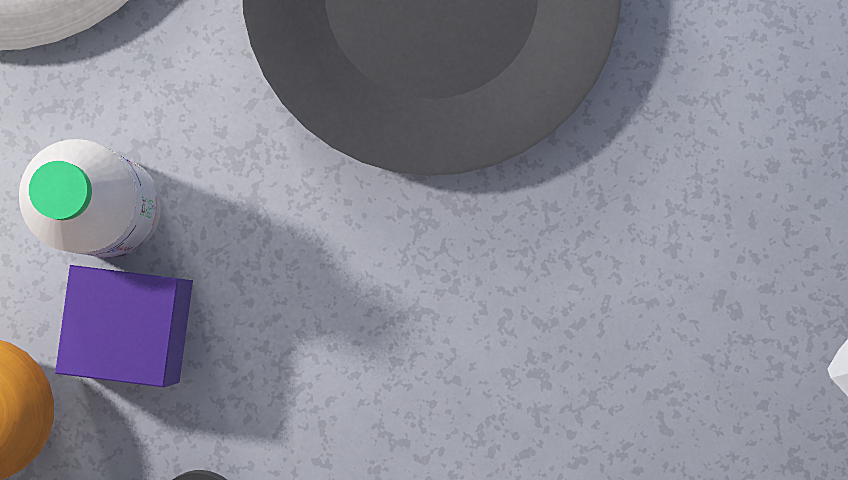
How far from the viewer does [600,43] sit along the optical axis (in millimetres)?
974

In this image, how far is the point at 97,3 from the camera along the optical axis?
3.207 feet

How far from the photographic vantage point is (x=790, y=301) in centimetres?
99.0

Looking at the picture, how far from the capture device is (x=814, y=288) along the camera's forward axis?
0.99m

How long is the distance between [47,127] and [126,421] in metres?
0.18

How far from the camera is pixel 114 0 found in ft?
3.20

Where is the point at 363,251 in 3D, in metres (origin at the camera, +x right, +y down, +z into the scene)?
(-0.036, 0.007, 0.991)

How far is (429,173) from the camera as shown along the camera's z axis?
969mm

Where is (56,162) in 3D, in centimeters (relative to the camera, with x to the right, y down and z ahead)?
(-18.8, -4.0, 84.9)

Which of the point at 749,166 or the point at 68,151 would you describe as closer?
the point at 68,151

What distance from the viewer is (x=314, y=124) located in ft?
3.19

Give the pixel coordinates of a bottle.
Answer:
(89, 200)

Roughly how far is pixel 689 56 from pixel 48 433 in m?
0.44

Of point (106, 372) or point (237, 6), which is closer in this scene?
point (106, 372)

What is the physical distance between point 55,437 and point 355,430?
17.8 centimetres

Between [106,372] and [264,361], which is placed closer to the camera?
[106,372]

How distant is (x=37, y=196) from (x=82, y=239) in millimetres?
43

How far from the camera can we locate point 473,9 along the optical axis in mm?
993
